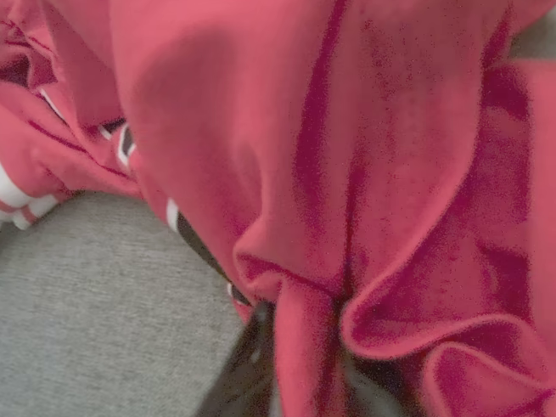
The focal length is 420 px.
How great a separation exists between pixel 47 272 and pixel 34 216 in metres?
0.023

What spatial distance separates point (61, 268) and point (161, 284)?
43 millimetres

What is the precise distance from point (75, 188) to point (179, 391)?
0.257 feet

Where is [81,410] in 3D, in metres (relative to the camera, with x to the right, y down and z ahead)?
(-0.059, 0.060, 0.119)

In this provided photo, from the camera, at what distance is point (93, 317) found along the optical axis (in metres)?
0.132

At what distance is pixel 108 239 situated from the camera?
0.469ft

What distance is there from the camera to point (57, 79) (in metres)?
0.168

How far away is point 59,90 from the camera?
0.164 meters

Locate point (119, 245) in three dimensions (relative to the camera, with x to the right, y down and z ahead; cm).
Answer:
(-5.2, 1.2, 14.0)

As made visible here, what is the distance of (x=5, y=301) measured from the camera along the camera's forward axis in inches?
5.92

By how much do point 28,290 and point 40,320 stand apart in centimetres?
1.4

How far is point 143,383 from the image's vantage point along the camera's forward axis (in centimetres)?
11.5

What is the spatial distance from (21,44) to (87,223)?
77 mm

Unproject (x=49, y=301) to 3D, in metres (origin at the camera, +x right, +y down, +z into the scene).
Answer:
(-0.077, 0.031, 0.142)

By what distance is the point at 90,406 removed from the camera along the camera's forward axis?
119 millimetres

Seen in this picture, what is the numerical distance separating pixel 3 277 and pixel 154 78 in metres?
0.114

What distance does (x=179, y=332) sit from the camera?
0.117 metres

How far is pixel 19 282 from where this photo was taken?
5.97 inches
